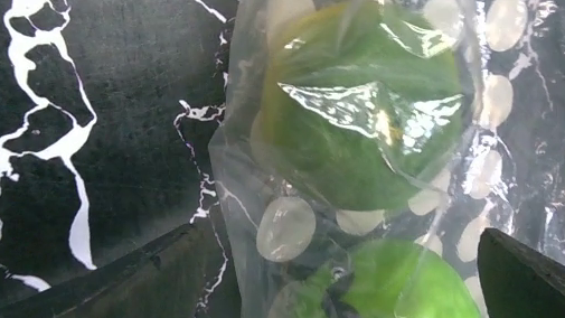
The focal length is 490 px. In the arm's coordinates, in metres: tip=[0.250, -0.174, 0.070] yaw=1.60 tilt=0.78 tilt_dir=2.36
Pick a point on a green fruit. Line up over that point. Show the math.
Green fruit: at (364, 99)
Where the gripper would land: (256, 180)
Offset right in the picture: about 0.010 m
Offset up in the picture: about 0.041 m
Picture right, in the arm's axes = (cos(yaw), sin(yaw)) = (cos(1.60), sin(1.60)) = (-0.029, 1.000)
Picture up, in the arm's axes = (-sin(yaw), cos(yaw)) = (-1.000, -0.029)
Move = offset right * picture right + offset up * picture up = 0.010 * (-0.029, 1.000) + 0.041 * (-1.000, -0.029) = (-0.041, 0.009) m
Target = tip + move = (0.250, -0.174) + (-0.041, 0.009) = (0.209, -0.165) m
Distance to move = sqrt((-0.041)^2 + 0.009^2) = 0.042 m
Lined up before the move (within 0.02 m)? 0.042 >= 0.02, so no
